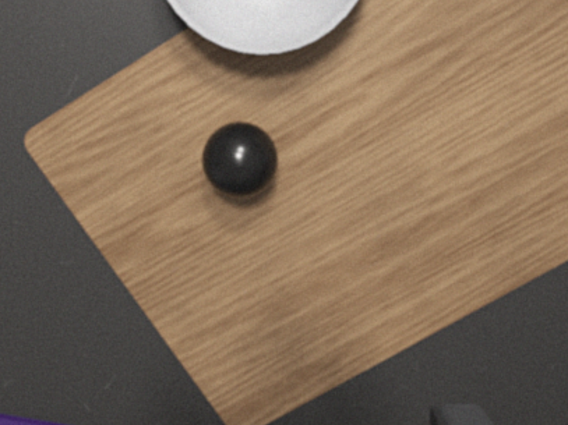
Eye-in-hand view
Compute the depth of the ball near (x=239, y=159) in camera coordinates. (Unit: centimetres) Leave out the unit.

34.0

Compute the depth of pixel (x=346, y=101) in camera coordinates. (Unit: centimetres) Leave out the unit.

37.7

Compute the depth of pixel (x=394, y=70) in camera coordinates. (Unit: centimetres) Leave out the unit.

37.3

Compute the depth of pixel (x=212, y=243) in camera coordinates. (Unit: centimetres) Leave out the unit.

39.8

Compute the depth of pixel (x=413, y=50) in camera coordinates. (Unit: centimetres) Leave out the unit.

37.1

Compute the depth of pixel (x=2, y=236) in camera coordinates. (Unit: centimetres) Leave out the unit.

39.1

